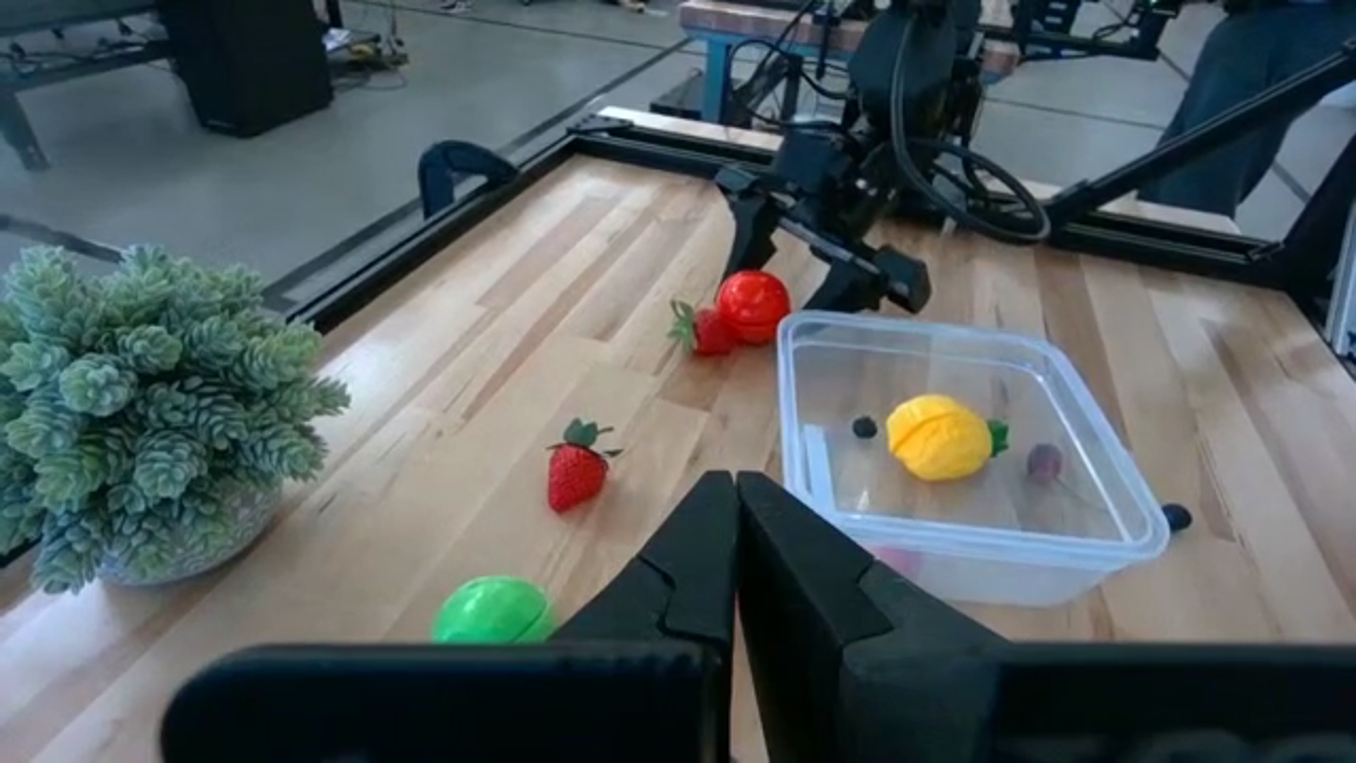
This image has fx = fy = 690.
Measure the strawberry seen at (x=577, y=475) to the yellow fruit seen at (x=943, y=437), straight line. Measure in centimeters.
20.3 cm
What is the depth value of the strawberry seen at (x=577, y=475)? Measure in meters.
0.365 m
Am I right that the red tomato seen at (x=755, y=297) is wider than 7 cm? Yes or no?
no
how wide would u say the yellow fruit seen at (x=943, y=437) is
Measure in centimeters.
4.6 cm
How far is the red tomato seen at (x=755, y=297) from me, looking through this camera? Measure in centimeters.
47.8 cm
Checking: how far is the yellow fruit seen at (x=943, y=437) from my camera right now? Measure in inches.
15.0 in
